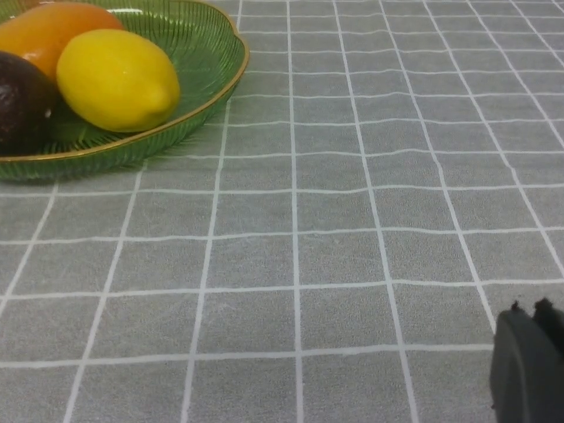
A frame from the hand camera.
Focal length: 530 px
Range to the point at (262, 80)?
[A] 0.437 m
[B] 0.266 m
[C] 0.717 m
[A] 0.437 m
The point at (280, 73) and the point at (127, 110): which of them is farther from the lens?
[A] the point at (280, 73)
[B] the point at (127, 110)
[A] the point at (280, 73)
distance camera the point at (315, 347)
[A] 0.458 m
[B] 0.249 m
[B] 0.249 m
